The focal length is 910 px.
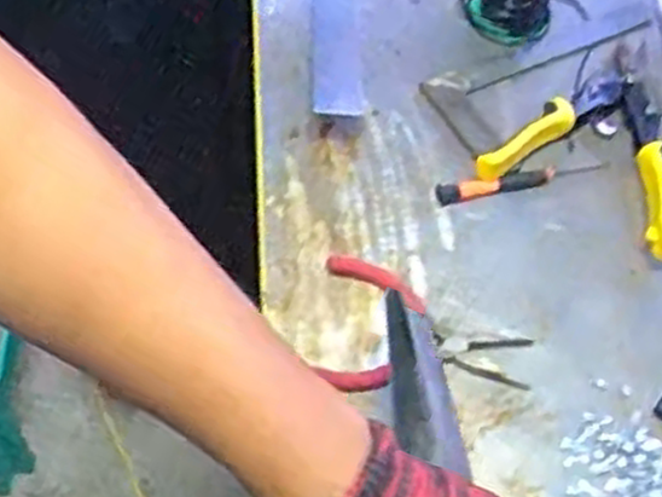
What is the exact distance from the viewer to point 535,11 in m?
0.789

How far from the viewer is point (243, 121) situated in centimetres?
80.9

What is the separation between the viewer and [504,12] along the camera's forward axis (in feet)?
2.641

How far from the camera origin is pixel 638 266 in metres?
0.686

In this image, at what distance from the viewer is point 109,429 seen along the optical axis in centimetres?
136.9

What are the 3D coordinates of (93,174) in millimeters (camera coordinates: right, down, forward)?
(-94, -30, 363)

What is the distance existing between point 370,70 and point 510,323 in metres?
0.257

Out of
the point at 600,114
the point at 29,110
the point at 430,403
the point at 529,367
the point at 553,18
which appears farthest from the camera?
the point at 553,18

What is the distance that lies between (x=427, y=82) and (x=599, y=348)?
0.875 feet

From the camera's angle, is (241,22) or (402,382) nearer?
(402,382)

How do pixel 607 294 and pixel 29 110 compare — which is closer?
pixel 29 110

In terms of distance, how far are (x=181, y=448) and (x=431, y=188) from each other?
0.786m

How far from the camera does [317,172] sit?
0.731 meters

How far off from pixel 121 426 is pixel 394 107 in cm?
80.8

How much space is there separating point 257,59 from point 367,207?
0.185 m

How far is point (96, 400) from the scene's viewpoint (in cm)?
138.2

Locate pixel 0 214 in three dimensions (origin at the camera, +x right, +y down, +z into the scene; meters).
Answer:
(-0.127, -0.013, 0.351)

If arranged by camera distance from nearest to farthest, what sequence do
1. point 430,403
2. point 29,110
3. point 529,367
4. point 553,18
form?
point 29,110
point 430,403
point 529,367
point 553,18

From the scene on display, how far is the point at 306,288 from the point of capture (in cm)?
66.1

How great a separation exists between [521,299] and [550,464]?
0.122 m

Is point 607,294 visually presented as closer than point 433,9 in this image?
Yes

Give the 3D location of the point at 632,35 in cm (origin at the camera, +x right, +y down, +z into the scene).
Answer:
(27.8, -19.6, 82.8)

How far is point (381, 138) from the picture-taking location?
0.730 metres
